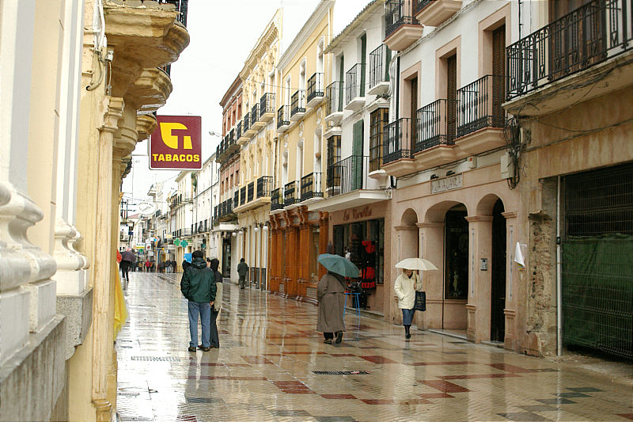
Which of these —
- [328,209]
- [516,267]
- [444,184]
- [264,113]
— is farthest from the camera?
[264,113]

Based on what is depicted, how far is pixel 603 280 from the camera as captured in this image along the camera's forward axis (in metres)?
12.4

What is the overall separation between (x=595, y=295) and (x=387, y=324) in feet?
29.3

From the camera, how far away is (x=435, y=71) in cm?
1888

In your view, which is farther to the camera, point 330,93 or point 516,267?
point 330,93

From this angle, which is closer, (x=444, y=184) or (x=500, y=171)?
(x=500, y=171)

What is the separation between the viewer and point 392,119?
21.5 metres

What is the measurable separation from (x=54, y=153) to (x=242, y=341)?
1235 cm

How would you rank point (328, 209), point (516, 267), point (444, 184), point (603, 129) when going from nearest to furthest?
point (603, 129), point (516, 267), point (444, 184), point (328, 209)

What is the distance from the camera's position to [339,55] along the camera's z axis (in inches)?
1077

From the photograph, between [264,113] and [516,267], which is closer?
[516,267]

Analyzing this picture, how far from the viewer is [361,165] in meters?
24.3

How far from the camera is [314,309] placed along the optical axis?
26.7 m

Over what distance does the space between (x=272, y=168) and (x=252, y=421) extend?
3145cm

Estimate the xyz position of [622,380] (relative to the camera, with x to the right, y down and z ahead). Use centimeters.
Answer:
(477, 264, 1127)

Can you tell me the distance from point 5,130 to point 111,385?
651 centimetres

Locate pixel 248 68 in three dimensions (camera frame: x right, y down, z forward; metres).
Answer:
(-4.41, -9.28, 47.03)

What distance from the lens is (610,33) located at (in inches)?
423

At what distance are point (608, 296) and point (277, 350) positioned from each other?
20.5 feet

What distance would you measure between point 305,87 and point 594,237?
22.5 metres

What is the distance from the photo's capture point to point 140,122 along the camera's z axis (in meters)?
11.8

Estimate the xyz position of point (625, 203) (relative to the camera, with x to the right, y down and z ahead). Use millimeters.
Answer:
(5095, -130, 11898)

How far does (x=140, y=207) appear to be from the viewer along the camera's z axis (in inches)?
2232
